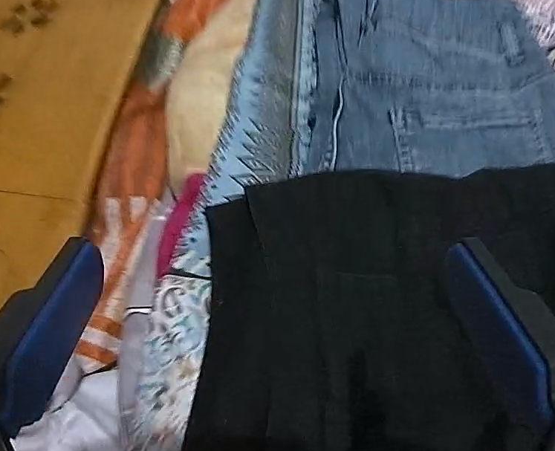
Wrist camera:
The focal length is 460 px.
Find the depth of the spot at pixel [530, 418]. Answer in a sentence.
The picture puts the spot at pixel [530, 418] at a depth of 67mm.
Of the spot at pixel [219, 385] and the spot at pixel [206, 305], which sits deeper in the scene? Answer in a sentence.
Checking the spot at pixel [219, 385] against the spot at pixel [206, 305], the farther from the camera turns out to be the spot at pixel [206, 305].
Give an estimate of the distance between the spot at pixel [276, 149] and the spot at pixel [530, 418]. Answer in a sentence.
The real-world distance between the spot at pixel [276, 149] and the spot at pixel [530, 418] is approximately 271mm.
Seen from the camera, which is farther off, the spot at pixel [256, 202] or the spot at pixel [276, 149]? Answer in a sentence.
From the camera's viewpoint, the farther of the spot at pixel [256, 202] and the spot at pixel [276, 149] is the spot at pixel [276, 149].
In this photo, does the spot at pixel [79, 20] lie less than 1000mm from the point the shot was taken from?
Yes.
For this image, determine the depth of the spot at pixel [210, 236]. Answer in a sentence.
The scene depth at the spot at pixel [210, 236] is 260mm.
how far away is the spot at pixel [206, 305] from the spot at pixel [256, 202]
Answer in a sentence.
The distance from the spot at pixel [256, 202] to the spot at pixel [206, 305] is 66mm.
